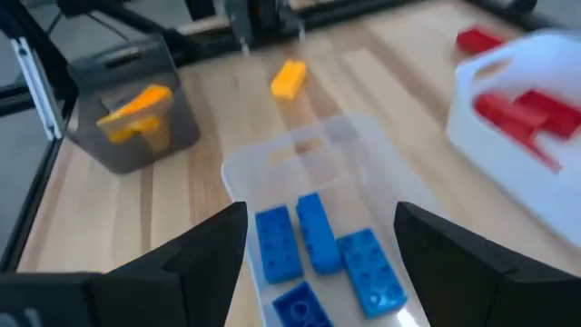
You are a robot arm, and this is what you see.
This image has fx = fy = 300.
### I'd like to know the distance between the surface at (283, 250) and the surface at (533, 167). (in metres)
0.222m

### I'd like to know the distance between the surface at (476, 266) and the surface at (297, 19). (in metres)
0.554m

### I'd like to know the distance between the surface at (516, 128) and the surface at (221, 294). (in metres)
0.325m

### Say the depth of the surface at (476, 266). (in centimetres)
6.4cm

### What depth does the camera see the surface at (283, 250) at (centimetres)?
25.0cm

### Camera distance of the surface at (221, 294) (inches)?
3.1in

